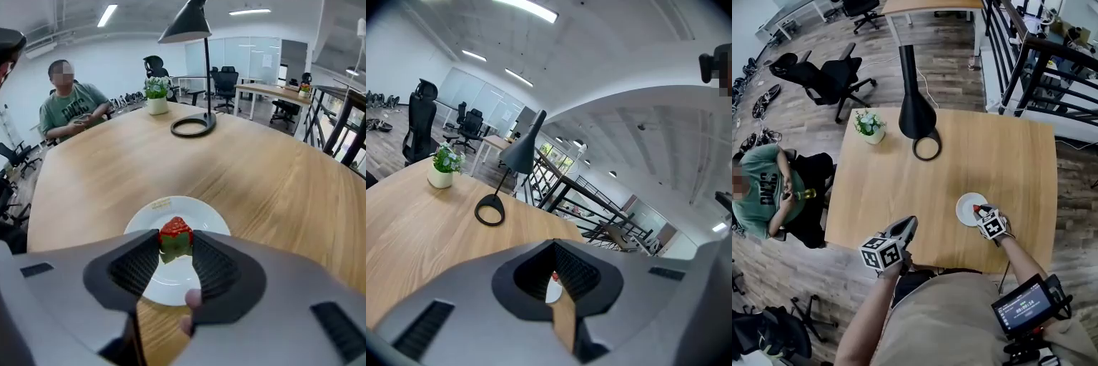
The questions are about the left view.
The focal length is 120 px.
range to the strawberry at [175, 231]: 116 millimetres.
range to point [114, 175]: 273 millimetres.
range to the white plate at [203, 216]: 190 millimetres.
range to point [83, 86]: 669 millimetres.
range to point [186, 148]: 329 millimetres.
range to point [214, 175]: 256 millimetres.
